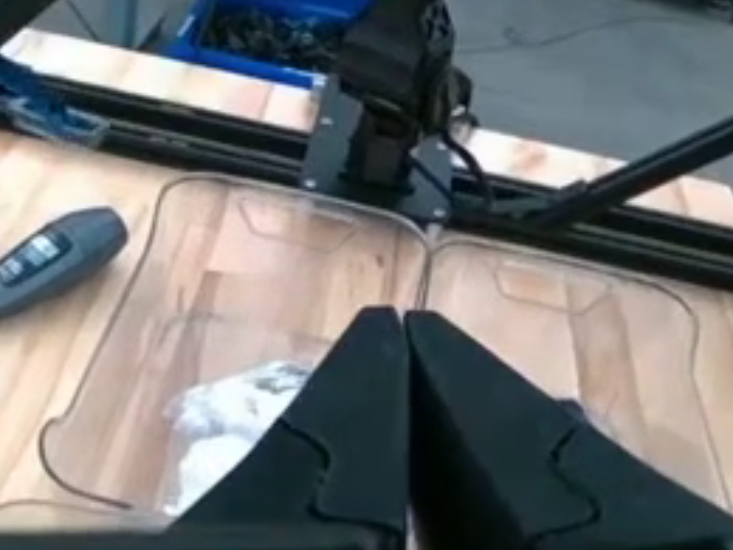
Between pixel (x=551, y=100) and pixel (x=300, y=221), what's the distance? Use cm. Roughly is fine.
Around 243 centimeters.
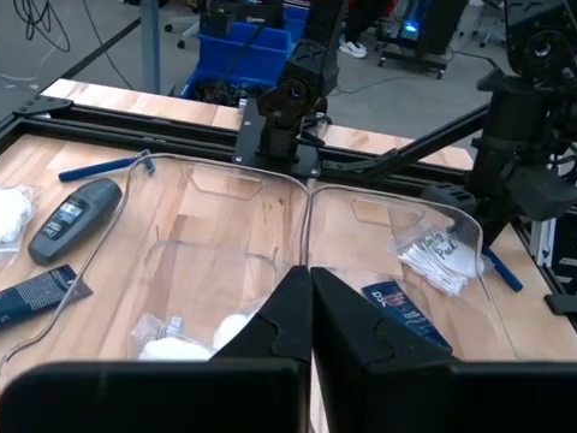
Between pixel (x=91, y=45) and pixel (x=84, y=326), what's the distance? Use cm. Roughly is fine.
Around 313 centimeters.
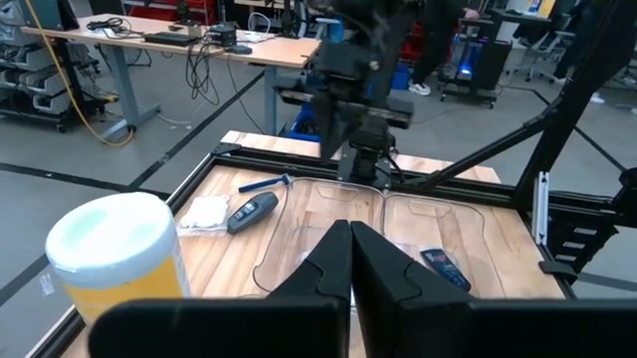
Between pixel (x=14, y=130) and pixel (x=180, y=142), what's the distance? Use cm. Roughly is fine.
Around 126 centimeters.
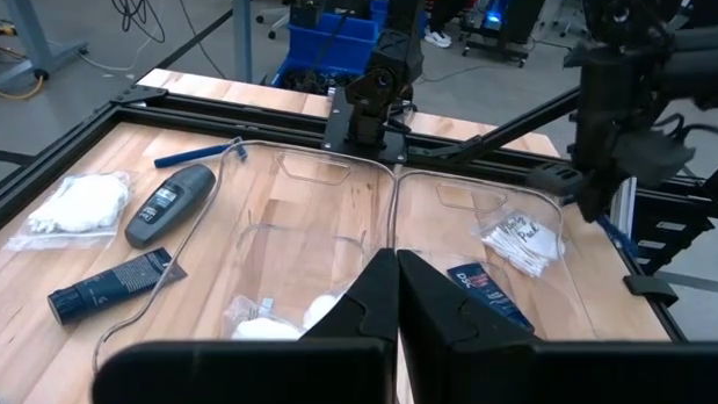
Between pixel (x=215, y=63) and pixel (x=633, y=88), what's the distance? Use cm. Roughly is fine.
Around 272 centimeters.
